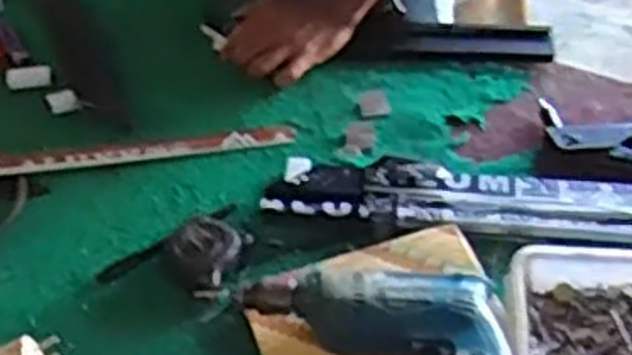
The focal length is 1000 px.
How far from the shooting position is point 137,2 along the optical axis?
3.925 ft

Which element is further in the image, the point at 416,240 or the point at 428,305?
the point at 416,240

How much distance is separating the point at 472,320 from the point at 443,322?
0.024 meters

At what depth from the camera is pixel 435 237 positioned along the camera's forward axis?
92.6 centimetres

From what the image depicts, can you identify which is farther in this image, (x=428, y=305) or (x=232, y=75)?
(x=232, y=75)

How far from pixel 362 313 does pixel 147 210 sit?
268 mm

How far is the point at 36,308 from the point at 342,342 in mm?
270

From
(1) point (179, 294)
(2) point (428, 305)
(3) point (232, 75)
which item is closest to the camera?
(2) point (428, 305)

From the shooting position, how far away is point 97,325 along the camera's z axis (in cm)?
88.8

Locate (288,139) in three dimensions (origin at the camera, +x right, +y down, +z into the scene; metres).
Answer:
(-0.028, -0.040, 1.046)

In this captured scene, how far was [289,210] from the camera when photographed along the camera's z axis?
953mm

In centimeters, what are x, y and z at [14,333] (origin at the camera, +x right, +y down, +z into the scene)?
(-25.2, 13.1, 87.9)

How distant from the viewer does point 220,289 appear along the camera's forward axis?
0.880 meters

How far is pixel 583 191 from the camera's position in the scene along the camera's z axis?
97.1 centimetres

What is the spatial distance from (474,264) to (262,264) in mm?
193

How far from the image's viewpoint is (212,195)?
993 mm

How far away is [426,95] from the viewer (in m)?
1.104

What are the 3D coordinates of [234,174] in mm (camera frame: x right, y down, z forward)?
(-80, -3, 1011)

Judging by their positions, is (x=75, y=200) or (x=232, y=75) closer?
(x=75, y=200)

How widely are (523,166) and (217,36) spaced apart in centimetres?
38.4

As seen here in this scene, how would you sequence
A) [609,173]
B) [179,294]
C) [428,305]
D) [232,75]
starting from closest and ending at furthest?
[428,305] → [179,294] → [609,173] → [232,75]

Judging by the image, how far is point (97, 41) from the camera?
1.143 m

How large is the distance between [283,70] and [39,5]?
11.96 inches
